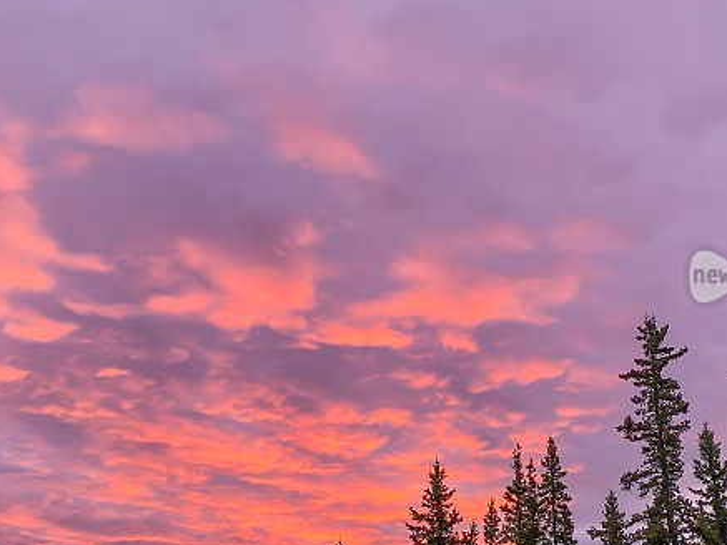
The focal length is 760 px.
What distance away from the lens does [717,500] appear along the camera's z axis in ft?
139

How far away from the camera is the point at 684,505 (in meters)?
37.8

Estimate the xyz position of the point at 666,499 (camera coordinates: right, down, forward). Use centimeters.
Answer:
(1534, 1146, 3787)

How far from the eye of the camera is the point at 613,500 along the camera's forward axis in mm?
56133

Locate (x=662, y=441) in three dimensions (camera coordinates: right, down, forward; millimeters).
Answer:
(15355, 8627, 38351)

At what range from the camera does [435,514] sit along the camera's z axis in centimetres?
5274

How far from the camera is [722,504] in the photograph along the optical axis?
42321 mm

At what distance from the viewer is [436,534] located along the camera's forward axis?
52384 mm

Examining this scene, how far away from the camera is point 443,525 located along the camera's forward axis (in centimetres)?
5255

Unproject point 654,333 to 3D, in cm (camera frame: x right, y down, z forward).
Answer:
(1585, 329, 4076)

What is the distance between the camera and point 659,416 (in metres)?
39.0

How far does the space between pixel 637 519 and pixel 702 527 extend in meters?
4.36

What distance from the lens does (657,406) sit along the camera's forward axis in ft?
129
